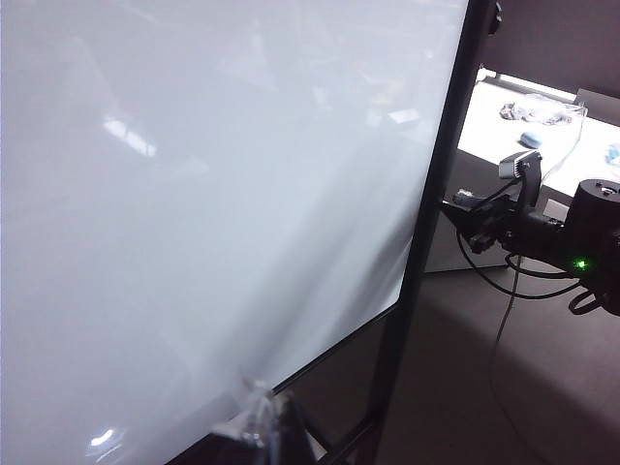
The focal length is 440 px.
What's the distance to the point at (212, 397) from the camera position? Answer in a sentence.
Measured from the camera, the point at (212, 397) is 497 millimeters away.
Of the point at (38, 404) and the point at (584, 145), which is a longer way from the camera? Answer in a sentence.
Of the point at (38, 404) and the point at (584, 145), the camera is farther from the point at (584, 145).
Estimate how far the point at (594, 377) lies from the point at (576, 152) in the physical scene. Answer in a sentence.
The segment joining the point at (576, 152) and the point at (594, 377) has a length of 816 millimeters.
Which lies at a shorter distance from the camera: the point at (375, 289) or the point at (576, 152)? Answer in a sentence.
Of the point at (375, 289) and the point at (576, 152), the lower depth value goes to the point at (375, 289).
